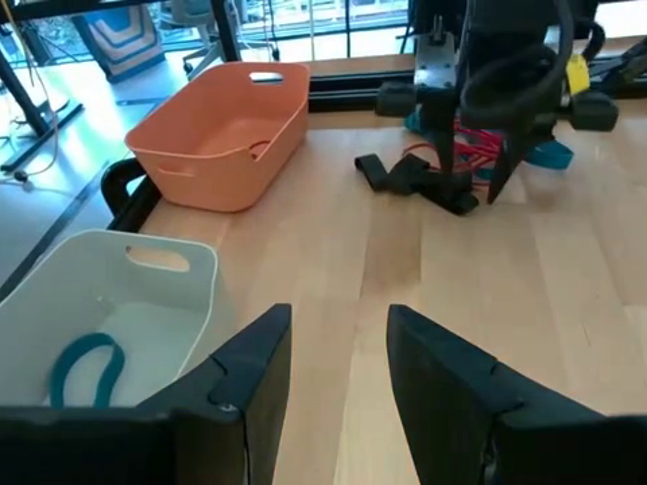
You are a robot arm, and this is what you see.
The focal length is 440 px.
What's the z-distance of point (417, 155) from the camera?
~19in

What distance separates point (434, 103) from the camera?
~14in

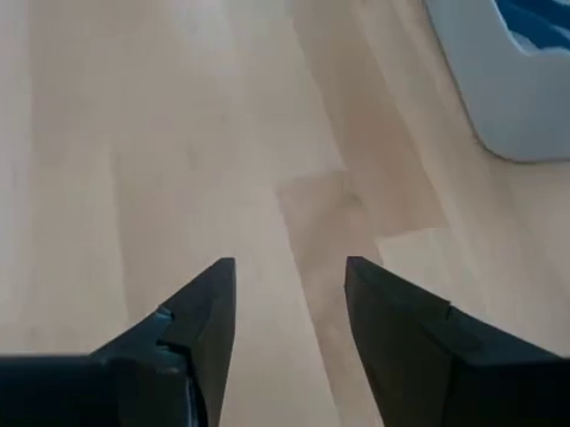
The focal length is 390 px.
What's the z-distance of point (304, 319) from the camera?
~8in

What distance separates point (165, 275) from the camera?
~8in

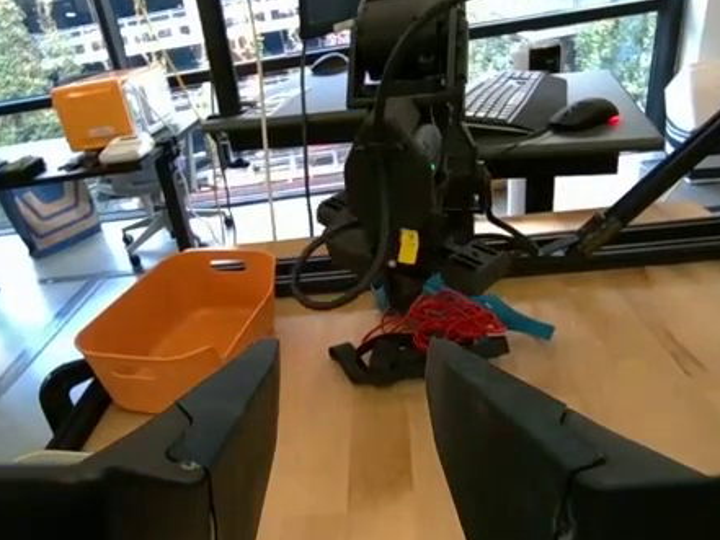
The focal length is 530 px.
What's the z-distance of point (709, 446) from the camera?
~15in

What distance separates point (178, 20) from the camera?
~116in

